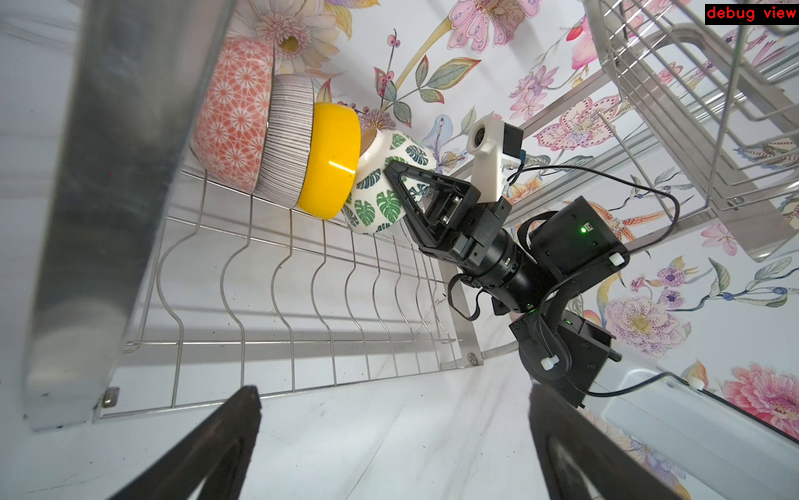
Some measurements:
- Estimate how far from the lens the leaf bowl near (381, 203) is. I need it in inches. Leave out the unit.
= 10.1
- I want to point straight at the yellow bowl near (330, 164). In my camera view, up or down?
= up
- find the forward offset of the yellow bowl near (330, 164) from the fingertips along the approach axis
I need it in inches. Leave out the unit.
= 7.2
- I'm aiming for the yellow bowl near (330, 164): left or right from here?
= left
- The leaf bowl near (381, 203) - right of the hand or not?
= no
